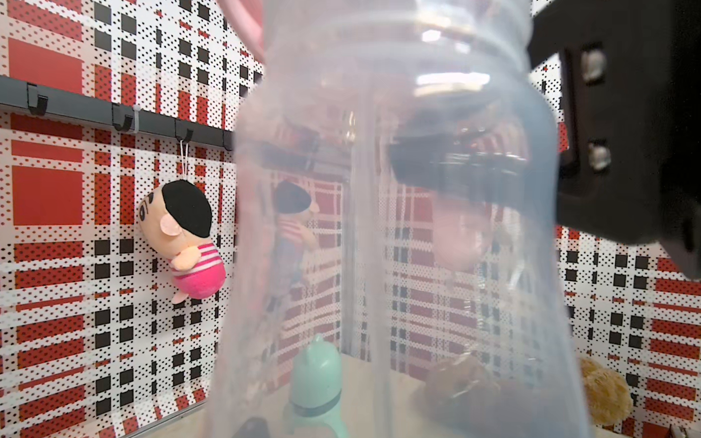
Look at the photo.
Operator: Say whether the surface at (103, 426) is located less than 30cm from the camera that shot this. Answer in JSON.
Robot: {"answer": false}
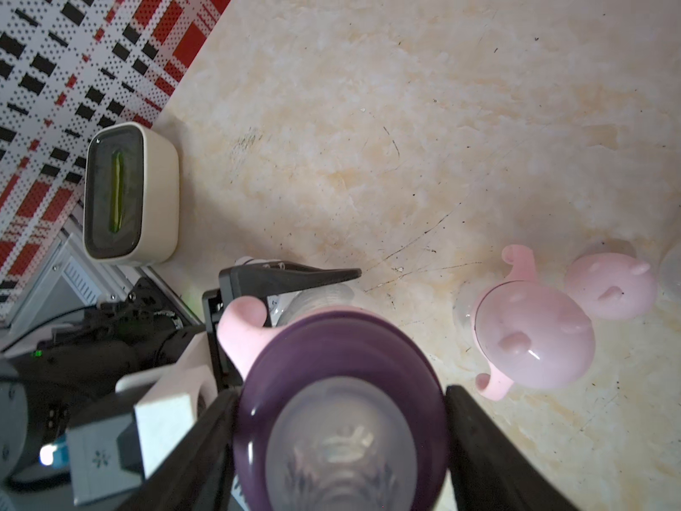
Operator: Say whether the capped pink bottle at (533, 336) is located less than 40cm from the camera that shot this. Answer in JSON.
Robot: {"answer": true}
